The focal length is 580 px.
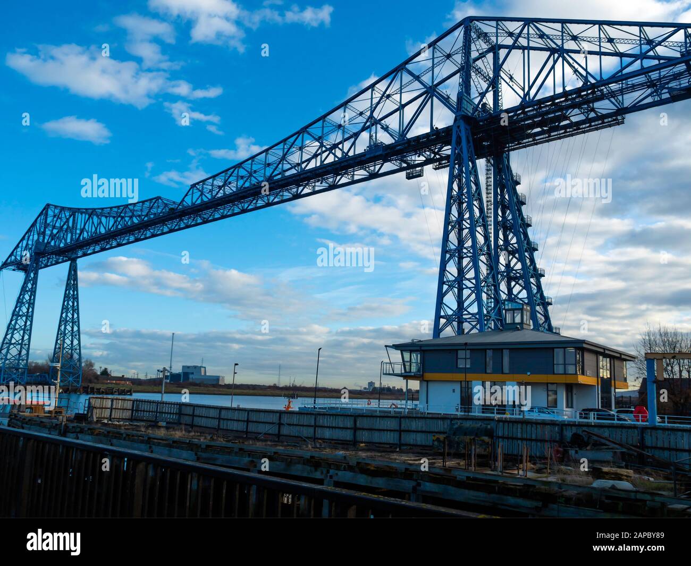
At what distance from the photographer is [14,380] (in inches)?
2849

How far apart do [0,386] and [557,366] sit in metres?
65.3

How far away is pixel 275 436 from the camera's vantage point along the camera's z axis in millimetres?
31844

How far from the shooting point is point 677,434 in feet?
77.7

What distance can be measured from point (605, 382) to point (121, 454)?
3917 cm

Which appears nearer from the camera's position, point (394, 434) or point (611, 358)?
point (394, 434)

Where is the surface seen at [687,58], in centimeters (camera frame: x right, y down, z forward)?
(2201, -1447, 3700)

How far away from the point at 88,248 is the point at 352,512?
79747 mm

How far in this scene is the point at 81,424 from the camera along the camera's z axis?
3175 centimetres

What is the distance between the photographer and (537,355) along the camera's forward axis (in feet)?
118

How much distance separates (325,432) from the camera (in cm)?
3100

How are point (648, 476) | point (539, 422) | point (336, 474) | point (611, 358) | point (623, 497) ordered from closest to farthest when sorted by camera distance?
point (623, 497), point (336, 474), point (648, 476), point (539, 422), point (611, 358)

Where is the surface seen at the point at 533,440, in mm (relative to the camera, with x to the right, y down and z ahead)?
(8422, 7032, 25703)

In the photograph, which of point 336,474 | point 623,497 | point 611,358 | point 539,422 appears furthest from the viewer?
point 611,358

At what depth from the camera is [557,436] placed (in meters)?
25.5

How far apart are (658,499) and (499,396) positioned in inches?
956

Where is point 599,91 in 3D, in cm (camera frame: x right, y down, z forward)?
(1799, -1358, 4069)

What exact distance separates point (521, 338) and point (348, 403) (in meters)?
13.7

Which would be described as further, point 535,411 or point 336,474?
point 535,411

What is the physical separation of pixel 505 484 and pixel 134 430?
23141 millimetres

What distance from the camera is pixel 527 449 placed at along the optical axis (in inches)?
955

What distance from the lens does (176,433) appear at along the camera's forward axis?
102ft

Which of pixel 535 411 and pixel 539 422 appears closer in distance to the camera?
pixel 539 422
